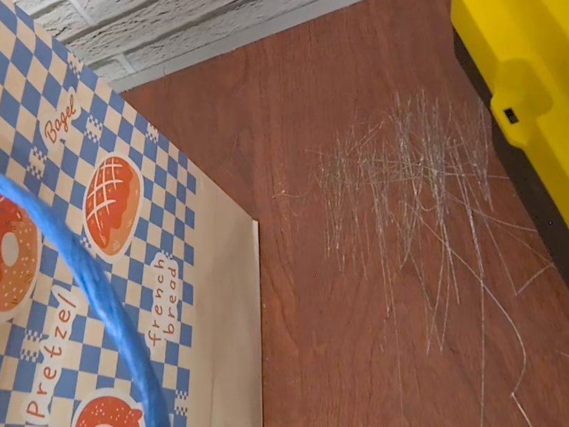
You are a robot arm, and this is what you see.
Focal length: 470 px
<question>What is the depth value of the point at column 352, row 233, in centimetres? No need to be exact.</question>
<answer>39 cm.</answer>
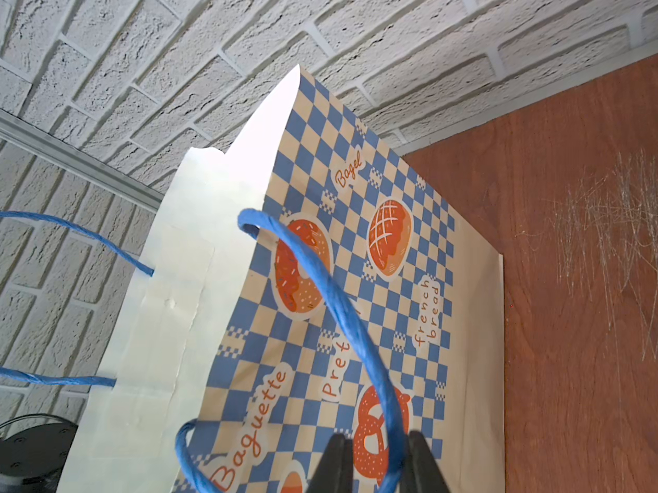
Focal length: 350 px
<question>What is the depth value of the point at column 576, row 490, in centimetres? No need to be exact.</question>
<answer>24 cm.</answer>
